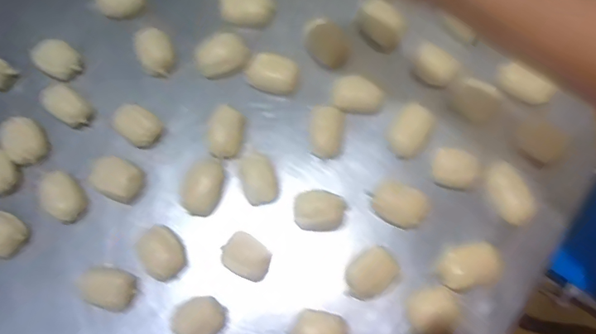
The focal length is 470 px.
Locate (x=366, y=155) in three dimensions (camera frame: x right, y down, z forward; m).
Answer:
(0.082, -0.013, 0.569)

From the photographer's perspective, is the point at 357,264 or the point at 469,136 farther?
the point at 469,136

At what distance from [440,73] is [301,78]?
0.177 metres

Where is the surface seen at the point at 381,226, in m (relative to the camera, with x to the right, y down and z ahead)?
(0.099, 0.071, 0.564)

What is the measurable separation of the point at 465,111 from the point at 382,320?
0.265m

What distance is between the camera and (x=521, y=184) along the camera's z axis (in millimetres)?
526

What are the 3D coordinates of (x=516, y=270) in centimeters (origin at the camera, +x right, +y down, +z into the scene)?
(24.6, 11.7, 53.3)

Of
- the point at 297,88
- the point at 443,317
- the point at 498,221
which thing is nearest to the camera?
the point at 443,317

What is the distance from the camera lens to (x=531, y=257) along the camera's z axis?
543 millimetres

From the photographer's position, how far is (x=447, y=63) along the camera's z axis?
575 mm

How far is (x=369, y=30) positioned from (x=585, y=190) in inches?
12.72

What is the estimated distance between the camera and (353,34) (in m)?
0.614

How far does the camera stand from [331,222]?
1.751ft

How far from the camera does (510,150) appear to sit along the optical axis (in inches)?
22.06

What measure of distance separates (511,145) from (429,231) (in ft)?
0.467

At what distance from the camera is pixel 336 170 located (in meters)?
0.568

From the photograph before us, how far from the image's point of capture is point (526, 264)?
539 millimetres

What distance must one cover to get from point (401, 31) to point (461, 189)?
0.698 ft

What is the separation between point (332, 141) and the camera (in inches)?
22.41

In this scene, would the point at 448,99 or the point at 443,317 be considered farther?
the point at 448,99

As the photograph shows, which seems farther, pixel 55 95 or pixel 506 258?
pixel 55 95

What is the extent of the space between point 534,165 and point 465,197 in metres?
0.090

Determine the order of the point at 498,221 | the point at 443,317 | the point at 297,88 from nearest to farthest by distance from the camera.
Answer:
the point at 443,317 → the point at 498,221 → the point at 297,88
